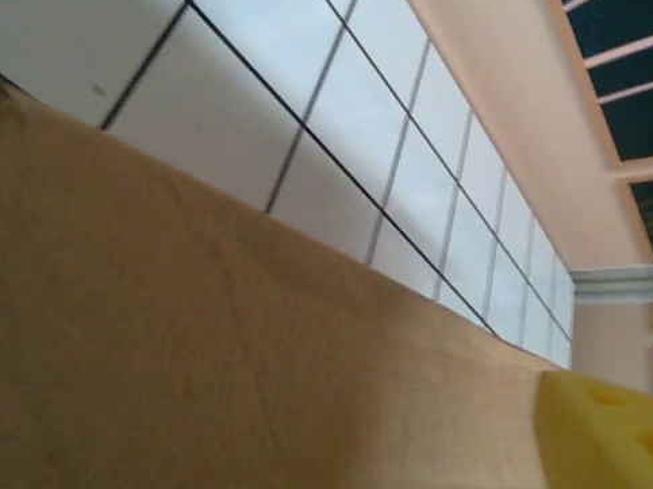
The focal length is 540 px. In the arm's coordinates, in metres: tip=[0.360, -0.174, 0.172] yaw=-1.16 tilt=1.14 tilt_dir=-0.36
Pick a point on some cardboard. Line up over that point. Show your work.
Cardboard: at (218, 339)
Spot straight below the gripper: (46, 371)
Gap right in the picture ≈ 0.060 m
Gap up in the picture ≈ 0.009 m
Picture right, in the arm's axes = (cos(yaw), sin(yaw)) = (cos(-1.16), sin(-1.16)) = (0.399, -0.917)
Picture up, in the arm's axes = (-sin(yaw), cos(yaw)) = (0.917, 0.399)
Move = gap right × picture right + gap up × picture up = 0.060 × (0.399, -0.917) + 0.009 × (0.917, 0.399) = (0.032, -0.051) m
Target = tip + move = (0.360, -0.174) + (0.032, -0.051) = (0.392, -0.225) m
Length of the move = √(0.032² + (-0.051)²) = 0.060 m
Already lined up (within 0.02 m)? 0.060 ≥ 0.02, so no
